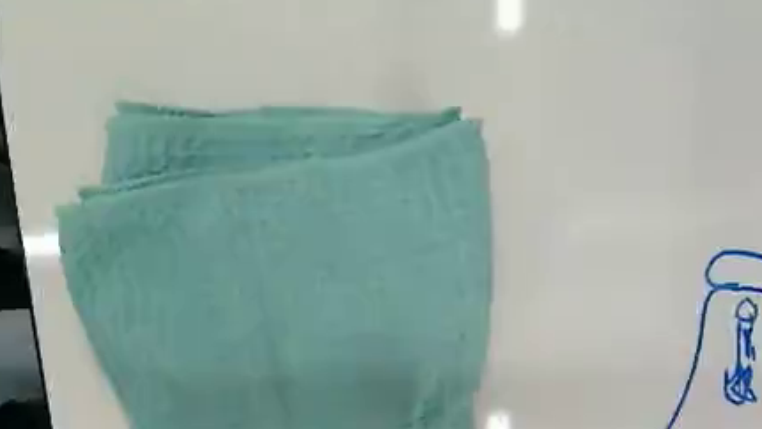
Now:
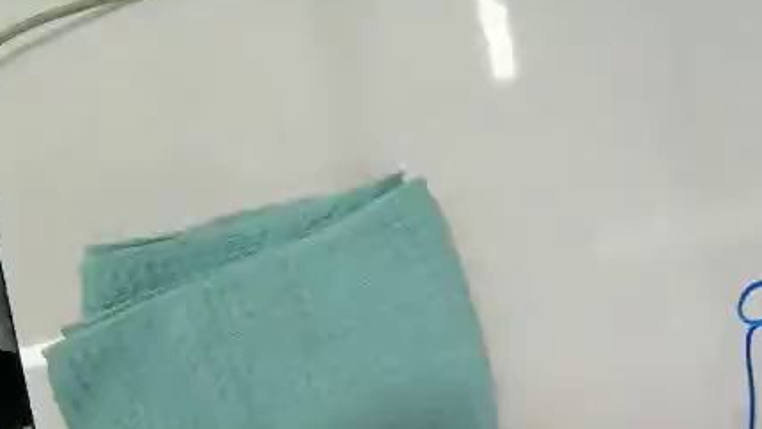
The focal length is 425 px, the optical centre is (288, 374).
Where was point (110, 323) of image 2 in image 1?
[136, 195]
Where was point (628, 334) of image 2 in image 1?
[613, 280]
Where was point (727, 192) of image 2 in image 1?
[723, 164]
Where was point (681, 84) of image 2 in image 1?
[709, 53]
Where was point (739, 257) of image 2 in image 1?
[718, 226]
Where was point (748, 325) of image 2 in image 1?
[711, 287]
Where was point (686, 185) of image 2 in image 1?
[692, 151]
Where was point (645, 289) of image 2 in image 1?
[636, 242]
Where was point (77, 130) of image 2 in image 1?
out of view
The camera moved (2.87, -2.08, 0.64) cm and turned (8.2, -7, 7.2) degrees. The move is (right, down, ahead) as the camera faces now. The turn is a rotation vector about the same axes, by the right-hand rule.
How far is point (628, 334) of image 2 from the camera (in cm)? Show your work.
Same point in image 1: (613, 280)
Lens distortion: small
With the camera's turn undone = (613, 280) rotated by (-8.2, 7, -7.2) degrees = (680, 289)
Disparity in x = 680 − 628 = 52 px
Pixels from centre = 680 − 288 = 392 px
Depth = (focal length × move right − pixels from centre × move ahead) ÷ disparity = (425 × 2.87 − 392 × 0.64) ÷ 52 = (1219.75 − 250.88) ÷ 52 = 968.87 ÷ 52 = 18.6 cm
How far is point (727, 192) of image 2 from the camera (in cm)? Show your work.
Same point in image 1: (723, 164)
Lens distortion: too large to triangulate
Depth ≈ 17.7 cm
